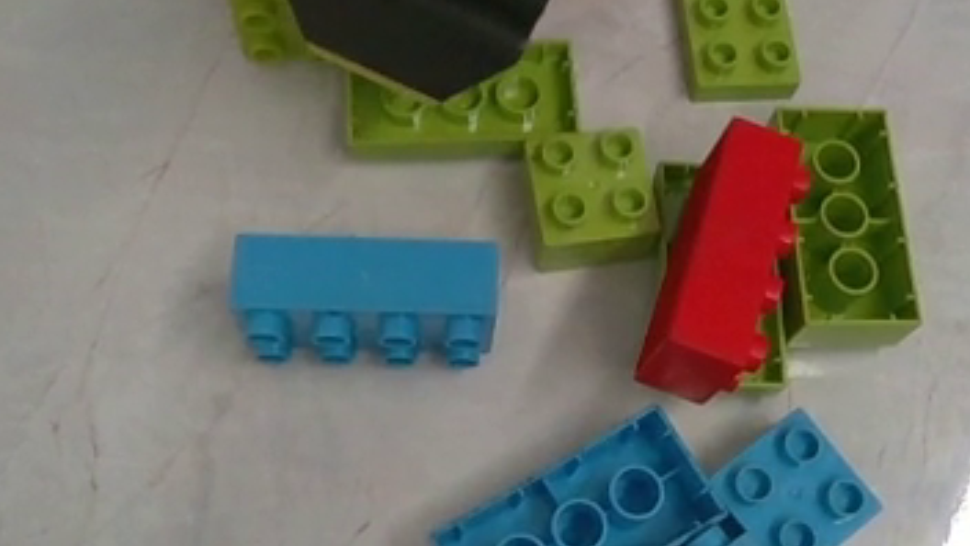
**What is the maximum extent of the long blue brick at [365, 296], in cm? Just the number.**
6.2

